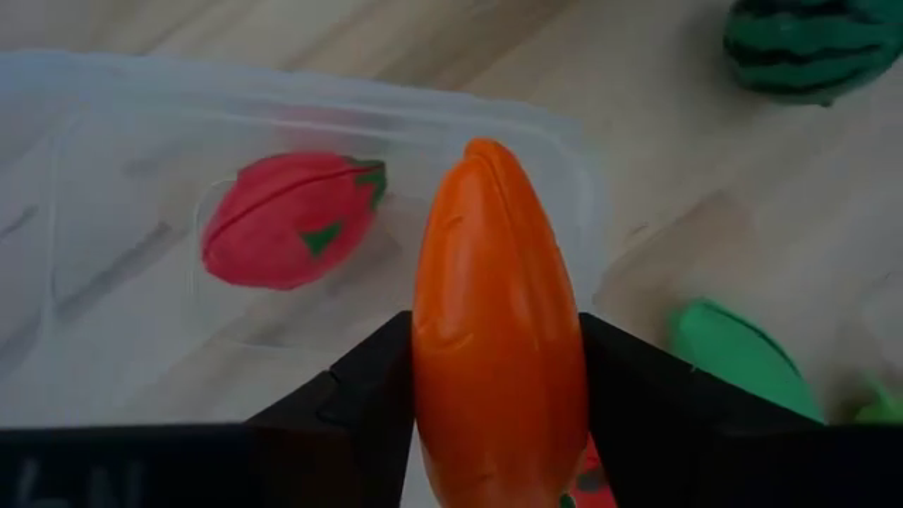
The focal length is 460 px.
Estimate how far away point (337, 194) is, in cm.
16.5
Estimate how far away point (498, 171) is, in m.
0.084
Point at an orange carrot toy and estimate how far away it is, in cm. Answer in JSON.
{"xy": [493, 282], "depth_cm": 8.0}
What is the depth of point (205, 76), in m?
0.200
